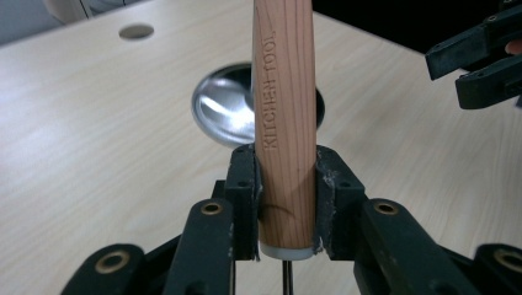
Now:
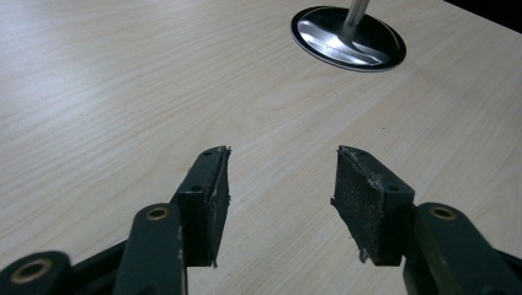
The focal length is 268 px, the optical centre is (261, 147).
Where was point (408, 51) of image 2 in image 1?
[327, 111]
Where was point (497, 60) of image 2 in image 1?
[427, 107]
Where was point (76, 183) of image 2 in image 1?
out of view
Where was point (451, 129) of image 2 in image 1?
hidden
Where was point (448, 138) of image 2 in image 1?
hidden
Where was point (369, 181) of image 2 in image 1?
on the gripper
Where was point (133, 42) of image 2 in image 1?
out of view
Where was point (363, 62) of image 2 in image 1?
hidden
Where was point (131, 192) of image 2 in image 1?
out of view
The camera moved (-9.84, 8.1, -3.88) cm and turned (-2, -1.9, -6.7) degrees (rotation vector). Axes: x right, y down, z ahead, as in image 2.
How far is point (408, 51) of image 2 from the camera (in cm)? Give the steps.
In image 1: (327, 111)
Lens distortion: small
With the camera's turn undone = (327, 111) rotated by (2, 1.9, 6.7) degrees = (341, 110)
Parallax in x = 341 - 408 = -67 px
Pixels from centre = 341 - 261 = 80 px
Depth = (focal length * move right - pixels from centre * move ahead) / parallax = (268 * (-9.84) - 80 * (-3.88)) / (-67) = (-2637.12 - (-310.4)) / (-67) = -2326.72 / (-67) = 34.7 cm
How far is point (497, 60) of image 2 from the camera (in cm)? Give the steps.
In image 1: (427, 107)
Lens distortion: small
With the camera's turn undone = (427, 107) rotated by (2, 1.9, 6.7) degrees = (445, 117)
Parallax in y = 117 - 60 = 57 px
Pixels from centre = 117 - 147 = -30 px
Depth = (focal length * move down - pixels from centre * move ahead) / parallax = (268 * 8.1 - (-30) * (-3.88)) / 57 = (2170.8 - 116.4) / 57 = 2054.4 / 57 = 36.0 cm
